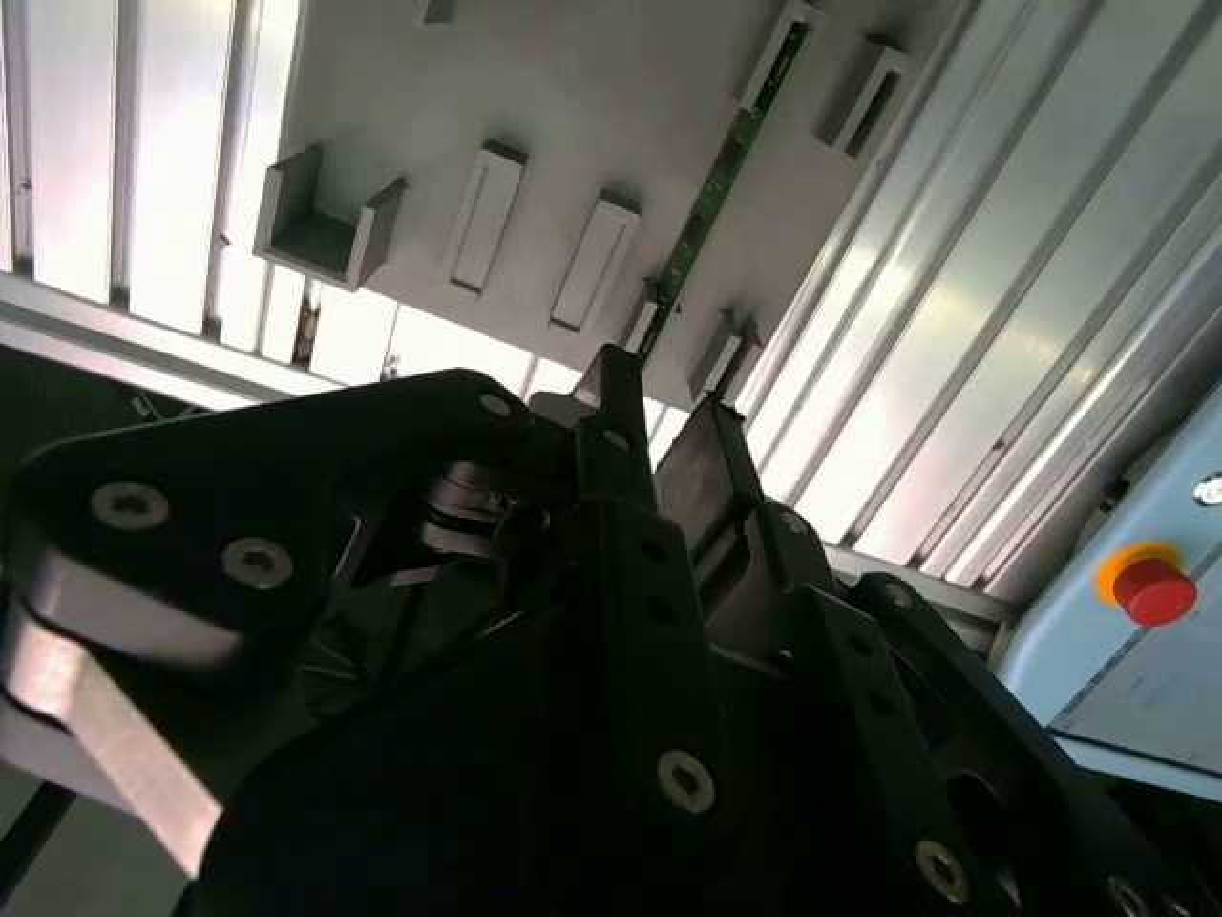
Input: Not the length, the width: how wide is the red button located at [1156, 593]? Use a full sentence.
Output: In reality, the red button located at [1156, 593] is 2.9 cm wide.
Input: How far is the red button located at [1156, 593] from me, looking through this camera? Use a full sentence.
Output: Measured from the camera, the red button located at [1156, 593] is 32.1 cm away.
